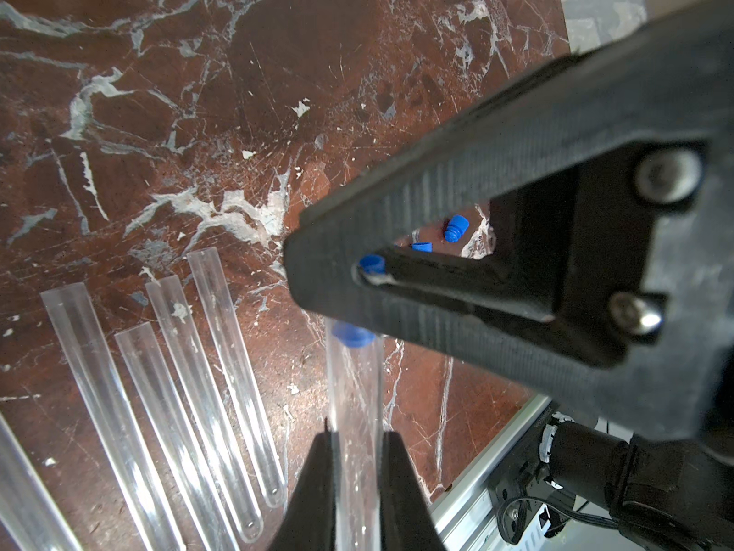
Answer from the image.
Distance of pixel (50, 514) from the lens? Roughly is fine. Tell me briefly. Roughly 0.14 metres.
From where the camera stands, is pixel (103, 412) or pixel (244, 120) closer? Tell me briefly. Closer: pixel (103, 412)
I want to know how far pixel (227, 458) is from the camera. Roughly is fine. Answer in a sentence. Pixel (227, 458) sits about 0.18 metres away.
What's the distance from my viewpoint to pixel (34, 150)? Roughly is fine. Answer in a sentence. It's roughly 0.14 metres from the lens.
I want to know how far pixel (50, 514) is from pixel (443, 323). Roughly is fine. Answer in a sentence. I get 0.20 metres.
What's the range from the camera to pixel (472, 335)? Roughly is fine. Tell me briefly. Depth: 0.06 metres.
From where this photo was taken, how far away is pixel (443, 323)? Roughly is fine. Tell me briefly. Roughly 0.06 metres.
